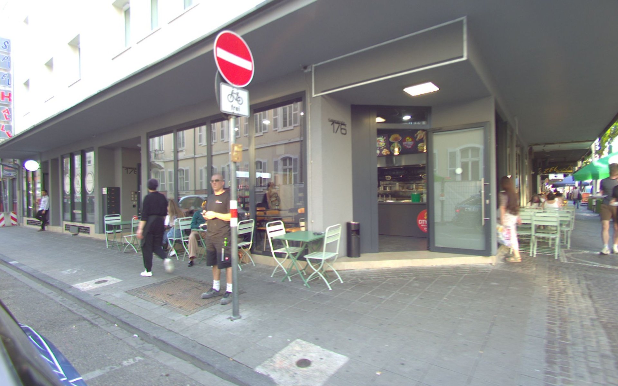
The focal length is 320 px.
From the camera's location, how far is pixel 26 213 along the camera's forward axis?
1795 cm

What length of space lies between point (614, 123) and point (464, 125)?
330 inches

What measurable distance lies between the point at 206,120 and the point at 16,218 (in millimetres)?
17411

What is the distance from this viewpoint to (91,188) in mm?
11401

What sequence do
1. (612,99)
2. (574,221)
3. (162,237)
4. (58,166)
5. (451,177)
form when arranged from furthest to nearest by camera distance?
(58,166) > (612,99) > (574,221) > (451,177) > (162,237)

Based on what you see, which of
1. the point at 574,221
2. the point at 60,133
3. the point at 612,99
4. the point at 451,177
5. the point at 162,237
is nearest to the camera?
the point at 162,237

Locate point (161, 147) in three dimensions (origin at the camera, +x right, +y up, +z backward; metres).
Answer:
(-4.11, 1.24, -9.22)

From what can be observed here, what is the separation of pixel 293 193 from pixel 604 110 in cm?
993

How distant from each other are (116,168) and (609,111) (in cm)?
1535

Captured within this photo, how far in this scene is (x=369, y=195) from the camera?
6107 millimetres

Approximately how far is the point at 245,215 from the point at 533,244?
22.1 feet

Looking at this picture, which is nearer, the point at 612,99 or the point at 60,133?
the point at 612,99

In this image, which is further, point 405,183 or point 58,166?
point 58,166

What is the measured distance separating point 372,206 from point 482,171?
2.00 meters

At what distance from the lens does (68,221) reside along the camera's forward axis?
504 inches

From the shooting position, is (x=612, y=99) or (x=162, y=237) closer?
(x=162, y=237)

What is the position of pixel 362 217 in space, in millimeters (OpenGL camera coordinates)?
(1104, -477, -6075)

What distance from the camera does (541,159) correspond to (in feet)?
67.2

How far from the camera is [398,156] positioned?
10.3m

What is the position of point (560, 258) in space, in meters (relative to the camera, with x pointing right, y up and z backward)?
(4.86, -1.23, -6.08)

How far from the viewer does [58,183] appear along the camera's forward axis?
14312mm

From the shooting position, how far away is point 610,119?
10.0 metres

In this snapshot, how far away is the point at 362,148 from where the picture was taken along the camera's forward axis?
6065mm
